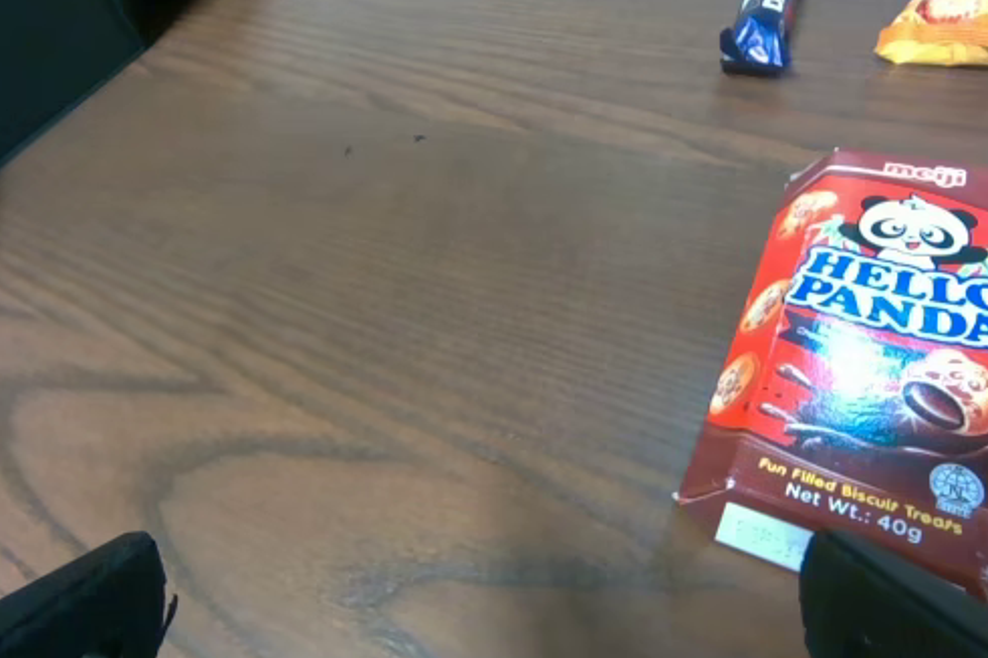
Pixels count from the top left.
Query: If the yellow snack pack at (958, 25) gets towed away from the middle of the image, which side goes first, right or left?
Result: Right.
Query: Suppose a camera move to centre the yellow snack pack is too large. Which side of centre will the yellow snack pack end up on, left or right?
Result: Left.
